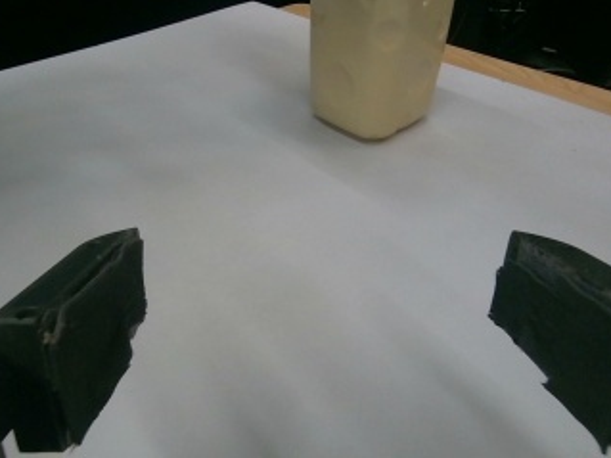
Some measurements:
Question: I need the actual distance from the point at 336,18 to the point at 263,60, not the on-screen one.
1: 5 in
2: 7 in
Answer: 2

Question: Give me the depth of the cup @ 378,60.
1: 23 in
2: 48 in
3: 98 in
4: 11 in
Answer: 4

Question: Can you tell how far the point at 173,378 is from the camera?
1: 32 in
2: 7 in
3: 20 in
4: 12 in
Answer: 2

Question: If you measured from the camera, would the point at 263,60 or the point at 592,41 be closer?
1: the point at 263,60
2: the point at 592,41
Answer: 1

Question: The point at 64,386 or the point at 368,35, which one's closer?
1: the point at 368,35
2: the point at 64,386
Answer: 2

